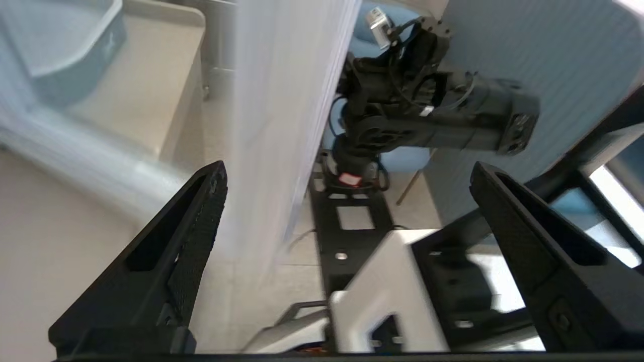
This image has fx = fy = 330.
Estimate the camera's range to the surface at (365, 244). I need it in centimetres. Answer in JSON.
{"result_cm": 58.3}
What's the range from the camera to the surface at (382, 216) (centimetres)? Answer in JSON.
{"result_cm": 63.4}
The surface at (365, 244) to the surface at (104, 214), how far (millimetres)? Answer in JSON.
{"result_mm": 395}
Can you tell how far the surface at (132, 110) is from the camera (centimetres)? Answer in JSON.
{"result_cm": 52.8}
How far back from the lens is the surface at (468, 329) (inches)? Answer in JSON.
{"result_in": 9.3}
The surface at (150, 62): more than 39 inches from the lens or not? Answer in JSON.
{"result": false}
